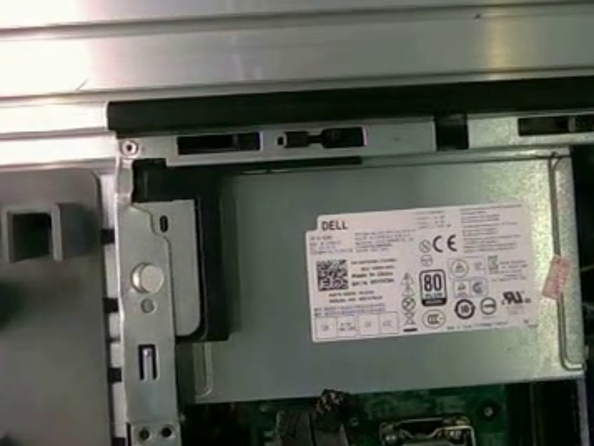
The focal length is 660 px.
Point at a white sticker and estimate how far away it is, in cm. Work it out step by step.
Pixel: (428, 270)
Opposite edges: (309, 279), (533, 263)
Size in pixels = sqrt((533 - 309)**2 + (279 - 263)**2) = 225 px
True size ~ 7.7 cm
Depth = focal length * true size / size in pixels = 660 * 7.7 / 225 = 22.6 cm
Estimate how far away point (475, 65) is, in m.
0.385
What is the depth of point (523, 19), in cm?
38.6
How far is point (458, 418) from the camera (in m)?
0.359
